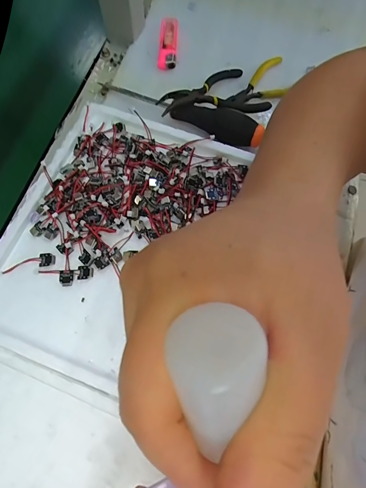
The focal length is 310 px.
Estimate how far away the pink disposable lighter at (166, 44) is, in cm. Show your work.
Edge pixels: (170, 17), (166, 70)
Physical span ≈ 6.5 cm
Span in pixels = √((170 - 166)² + (70 - 17)²) = 53 px
Distance = focal length · physical span / span in pixels = 310 · 6.5 / 53 = 38.0 cm
